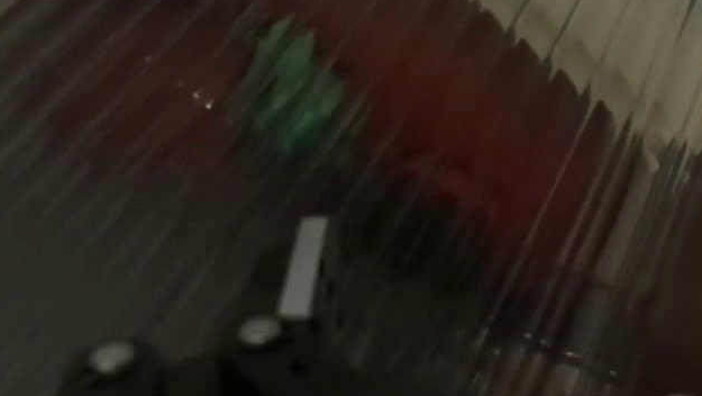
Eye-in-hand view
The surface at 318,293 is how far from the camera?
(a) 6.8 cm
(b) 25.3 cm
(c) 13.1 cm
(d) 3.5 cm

(c) 13.1 cm

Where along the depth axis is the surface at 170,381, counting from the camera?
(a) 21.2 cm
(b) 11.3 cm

(b) 11.3 cm

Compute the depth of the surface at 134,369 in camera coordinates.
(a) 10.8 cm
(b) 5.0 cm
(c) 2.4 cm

(a) 10.8 cm

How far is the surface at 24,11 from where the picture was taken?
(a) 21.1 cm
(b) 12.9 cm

(a) 21.1 cm

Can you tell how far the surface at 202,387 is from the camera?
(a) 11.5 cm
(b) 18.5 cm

(a) 11.5 cm

